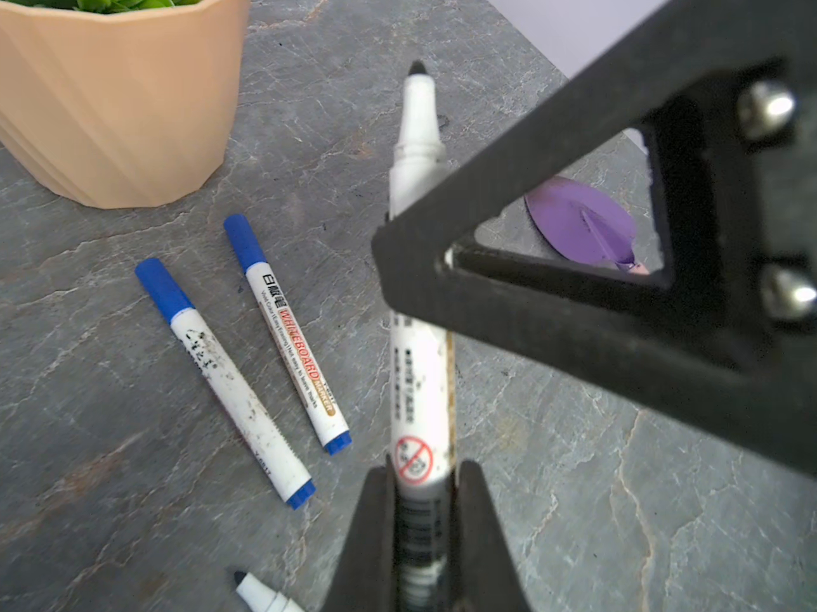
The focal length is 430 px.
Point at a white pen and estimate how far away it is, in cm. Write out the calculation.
Location: (281, 465)
Endpoints: (148, 259), (305, 501)
Apparent size = sqrt((305 - 148)^2 + (501 - 259)^2) = 288 px
True size: about 13.6 cm
Depth = focal length * true size / apparent size = 430 * 13.6 / 288 = 20.3 cm
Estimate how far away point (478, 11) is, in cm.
51.8
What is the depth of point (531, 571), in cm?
21.3
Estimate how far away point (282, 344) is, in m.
0.220
